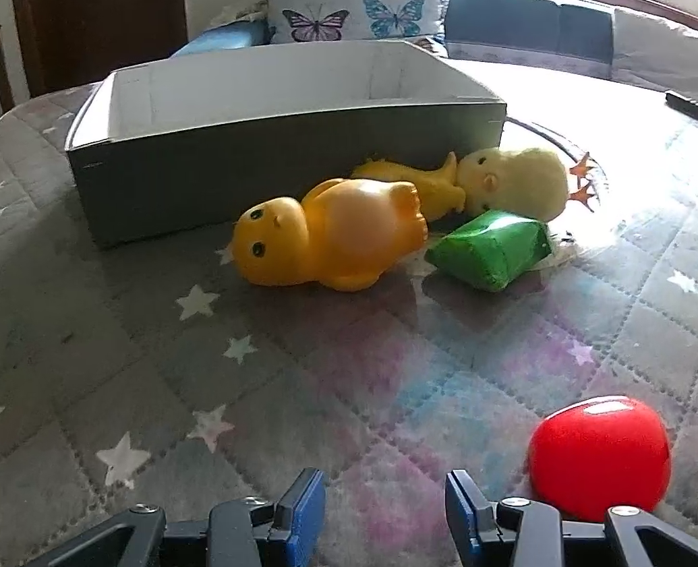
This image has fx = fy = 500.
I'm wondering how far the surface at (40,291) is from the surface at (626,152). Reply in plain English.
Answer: That's roughly 0.506 metres.
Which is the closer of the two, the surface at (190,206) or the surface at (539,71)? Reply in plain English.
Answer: The surface at (190,206) is in front.
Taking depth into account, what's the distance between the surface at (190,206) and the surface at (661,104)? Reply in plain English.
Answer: Roughly 0.676 metres in a straight line.
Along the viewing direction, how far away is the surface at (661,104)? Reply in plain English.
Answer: I'd estimate 0.607 metres.
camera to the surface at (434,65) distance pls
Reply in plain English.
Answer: Roughly 0.401 metres.
